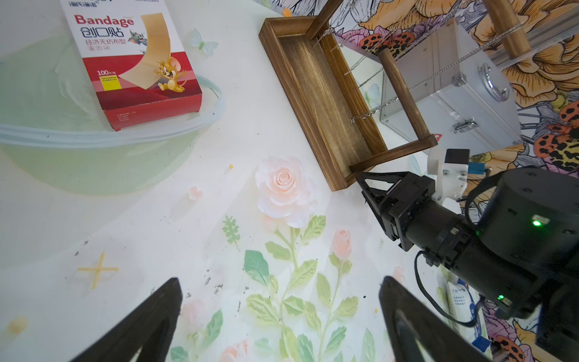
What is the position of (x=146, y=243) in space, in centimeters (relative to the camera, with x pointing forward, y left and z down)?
(23.4, 15.8, 7.4)

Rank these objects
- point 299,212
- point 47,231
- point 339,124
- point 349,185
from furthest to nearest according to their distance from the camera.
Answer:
1. point 339,124
2. point 349,185
3. point 299,212
4. point 47,231

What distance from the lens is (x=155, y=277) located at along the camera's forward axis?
231mm

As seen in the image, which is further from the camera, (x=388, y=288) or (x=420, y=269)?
(x=420, y=269)

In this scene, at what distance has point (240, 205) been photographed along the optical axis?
29.2 centimetres

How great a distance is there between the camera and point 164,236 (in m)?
0.243

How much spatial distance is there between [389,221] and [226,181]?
23.1 centimetres

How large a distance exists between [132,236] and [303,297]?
24.1 centimetres

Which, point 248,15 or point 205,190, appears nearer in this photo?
point 205,190

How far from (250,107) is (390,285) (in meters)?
0.304

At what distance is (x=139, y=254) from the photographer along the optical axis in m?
0.229

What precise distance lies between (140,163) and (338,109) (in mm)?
361

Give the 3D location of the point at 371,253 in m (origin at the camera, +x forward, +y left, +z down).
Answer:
(0.387, -0.169, 0.140)

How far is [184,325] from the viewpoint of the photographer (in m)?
0.234

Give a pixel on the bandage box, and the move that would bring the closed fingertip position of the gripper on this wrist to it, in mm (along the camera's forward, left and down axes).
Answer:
(134, 62), offset (133, 167, -169)

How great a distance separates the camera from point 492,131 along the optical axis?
0.432 m

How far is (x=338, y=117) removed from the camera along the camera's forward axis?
0.421m

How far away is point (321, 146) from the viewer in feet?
1.178
